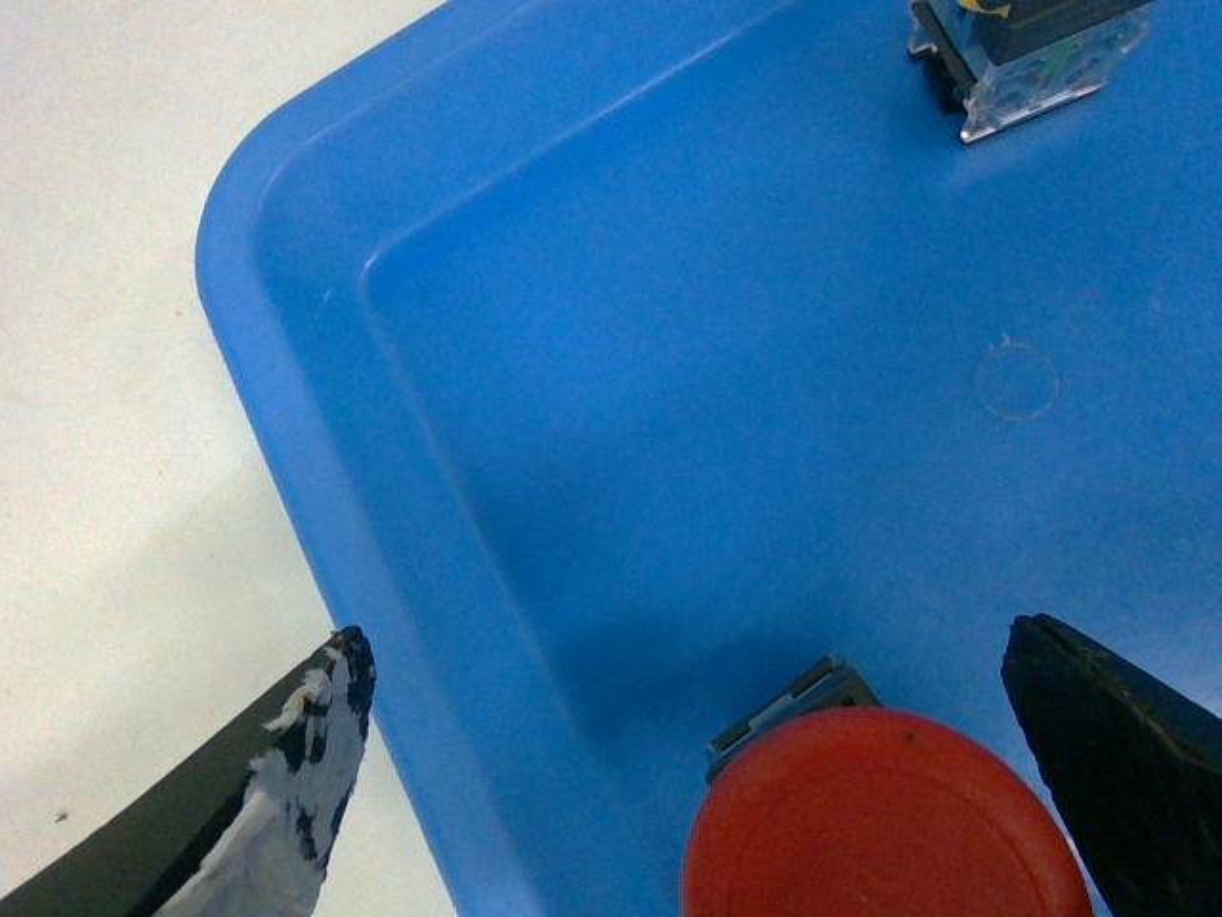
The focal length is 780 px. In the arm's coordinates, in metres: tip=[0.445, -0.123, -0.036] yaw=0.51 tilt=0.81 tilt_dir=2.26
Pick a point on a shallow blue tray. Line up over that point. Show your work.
Shallow blue tray: at (573, 342)
Going straight down, the gripper lands at: (723, 661)
Error right in the picture ~ -0.028 m
Error up in the picture ~ 0.068 m
Picture right, in the arm's axes = (cos(yaw), sin(yaw)) = (cos(0.51), sin(0.51)) = (0.873, 0.488)
Picture up, in the arm's axes = (-sin(yaw), cos(yaw)) = (-0.488, 0.873)
Move = error right * picture right + error up * picture up = -0.028 * (0.873, 0.488) + 0.068 * (-0.488, 0.873) = (-0.058, 0.046) m
Goal = tip + move = (0.445, -0.123) + (-0.058, 0.046) = (0.387, -0.077) m
Distance to move = sqrt((-0.058)**2 + 0.046**2) = 0.074 m
Lined up before the move (within 0.02 m)? 0.074 >= 0.02, so no
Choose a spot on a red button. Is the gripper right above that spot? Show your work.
Red button: at (871, 816)
Going straight down, the gripper lands at: (723, 661)
Error right in the picture ~ 0.019 m
Error up in the picture ~ -0.016 m
Picture right, in the arm's axes = (cos(yaw), sin(yaw)) = (cos(0.51), sin(0.51)) = (0.873, 0.488)
Picture up, in the arm's axes = (-sin(yaw), cos(yaw)) = (-0.488, 0.873)
Move = error right * picture right + error up * picture up = 0.019 * (0.873, 0.488) + (-0.016) * (-0.488, 0.873) = (0.024, -0.005) m
Goal = tip + move = (0.445, -0.123) + (0.024, -0.005) = (0.469, -0.128) m
Distance to move = sqrt(0.024**2 + (-0.005)**2) = 0.025 m
Lined up (within 0.02 m)? 0.025 >= 0.02, so no
